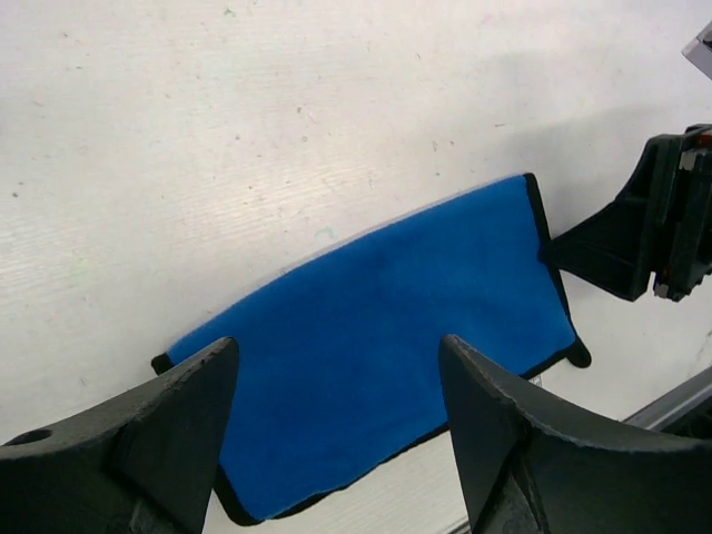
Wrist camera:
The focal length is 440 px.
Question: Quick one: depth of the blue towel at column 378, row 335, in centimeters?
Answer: Roughly 28.3 centimeters.

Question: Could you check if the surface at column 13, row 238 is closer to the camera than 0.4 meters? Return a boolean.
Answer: True

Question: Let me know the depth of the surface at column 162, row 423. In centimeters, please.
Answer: Close to 8.9 centimeters.

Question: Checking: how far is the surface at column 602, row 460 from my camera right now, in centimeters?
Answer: Roughly 5.2 centimeters.

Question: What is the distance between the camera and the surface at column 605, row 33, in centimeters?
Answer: It's roughly 38.1 centimeters from the lens.

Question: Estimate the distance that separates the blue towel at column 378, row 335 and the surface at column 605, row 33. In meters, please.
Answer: Looks like 0.341 meters.

